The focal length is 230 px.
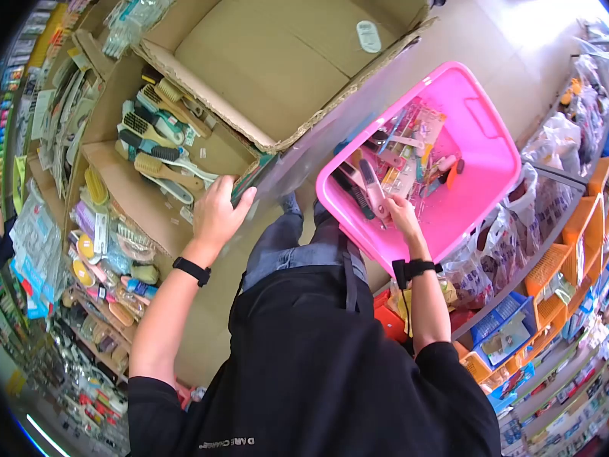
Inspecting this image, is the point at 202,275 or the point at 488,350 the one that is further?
the point at 488,350

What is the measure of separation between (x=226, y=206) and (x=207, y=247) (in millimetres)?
76

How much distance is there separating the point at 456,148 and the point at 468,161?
0.213 feet

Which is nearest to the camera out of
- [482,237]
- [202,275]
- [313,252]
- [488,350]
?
[202,275]

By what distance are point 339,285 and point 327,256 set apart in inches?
4.12

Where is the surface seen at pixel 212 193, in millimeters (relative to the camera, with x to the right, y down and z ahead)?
(-157, -59, 375)

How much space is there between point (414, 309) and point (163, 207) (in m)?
0.62

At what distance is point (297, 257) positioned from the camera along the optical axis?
0.58 m

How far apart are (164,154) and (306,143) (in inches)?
13.38

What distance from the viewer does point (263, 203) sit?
3.345ft

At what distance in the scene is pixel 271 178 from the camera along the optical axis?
0.53 meters

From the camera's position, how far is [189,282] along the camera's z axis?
332mm

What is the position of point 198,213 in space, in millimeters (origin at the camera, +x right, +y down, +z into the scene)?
(-188, -25, 384)

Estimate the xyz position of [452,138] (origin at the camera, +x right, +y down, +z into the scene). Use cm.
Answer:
(54.2, -33.3, 69.4)

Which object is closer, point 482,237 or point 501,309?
point 501,309

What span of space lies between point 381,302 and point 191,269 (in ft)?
3.46

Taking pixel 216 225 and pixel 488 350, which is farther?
pixel 488 350

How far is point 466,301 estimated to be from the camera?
1092mm

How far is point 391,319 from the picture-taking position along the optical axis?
43.71 inches

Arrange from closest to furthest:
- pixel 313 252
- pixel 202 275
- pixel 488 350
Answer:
pixel 202 275
pixel 313 252
pixel 488 350

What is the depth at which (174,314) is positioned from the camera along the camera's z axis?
28.4 centimetres

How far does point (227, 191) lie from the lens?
37.6 centimetres

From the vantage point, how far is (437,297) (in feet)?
1.27
